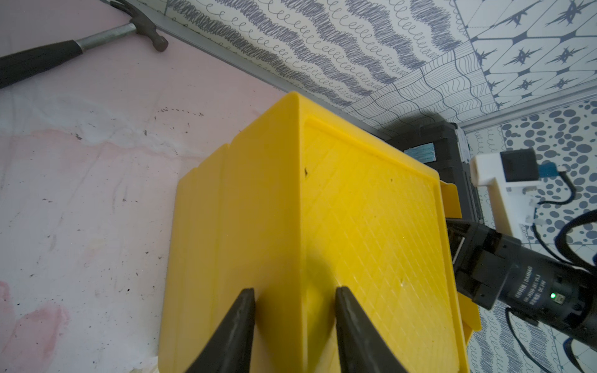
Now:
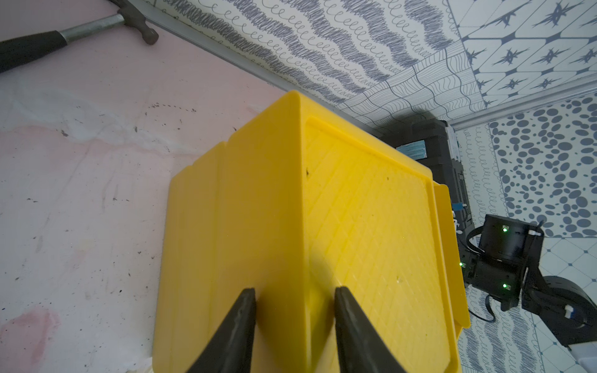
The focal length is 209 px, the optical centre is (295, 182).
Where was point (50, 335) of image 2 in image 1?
[61, 331]
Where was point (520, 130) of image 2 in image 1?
[535, 132]
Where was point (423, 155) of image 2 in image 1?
[432, 158]
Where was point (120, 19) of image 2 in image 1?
[132, 27]
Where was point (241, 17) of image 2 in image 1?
[247, 23]
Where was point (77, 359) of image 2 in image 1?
[86, 355]
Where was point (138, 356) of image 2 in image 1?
[144, 355]
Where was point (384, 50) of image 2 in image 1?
[391, 53]
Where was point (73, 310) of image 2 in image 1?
[83, 307]
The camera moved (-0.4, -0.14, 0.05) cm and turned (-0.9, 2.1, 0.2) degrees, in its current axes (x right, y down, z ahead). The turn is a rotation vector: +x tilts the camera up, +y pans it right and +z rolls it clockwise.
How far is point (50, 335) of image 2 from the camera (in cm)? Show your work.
In image 1: (61, 331)
Lens distortion: small, but non-square pixels can throw off triangulation
Depth ≈ 17.4 cm
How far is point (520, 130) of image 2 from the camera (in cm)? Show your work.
In image 1: (535, 132)
Lens distortion: small
With the camera's turn undone = (535, 132) rotated by (0.9, -2.1, -0.2) degrees = (519, 130)
Shift in x = 519 - 520 = -1 px, too small to triangulate
Depth ≈ 57.8 cm
